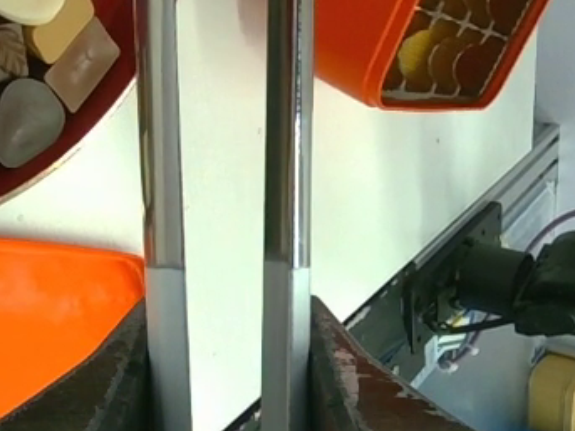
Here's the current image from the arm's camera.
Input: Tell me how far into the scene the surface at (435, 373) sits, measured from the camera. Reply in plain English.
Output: Looking through the camera, the surface at (435, 373) is about 70.8 cm away.
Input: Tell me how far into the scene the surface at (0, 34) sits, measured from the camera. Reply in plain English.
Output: Looking through the camera, the surface at (0, 34) is about 25.3 cm away.
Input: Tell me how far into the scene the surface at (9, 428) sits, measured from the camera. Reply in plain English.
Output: Looking through the camera, the surface at (9, 428) is about 7.8 cm away.
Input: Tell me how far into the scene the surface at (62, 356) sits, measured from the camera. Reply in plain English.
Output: Looking through the camera, the surface at (62, 356) is about 32.6 cm away.
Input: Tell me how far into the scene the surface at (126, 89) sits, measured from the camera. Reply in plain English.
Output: Looking through the camera, the surface at (126, 89) is about 29.8 cm away.
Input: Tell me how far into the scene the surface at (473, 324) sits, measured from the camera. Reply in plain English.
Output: Looking through the camera, the surface at (473, 324) is about 69.7 cm away.
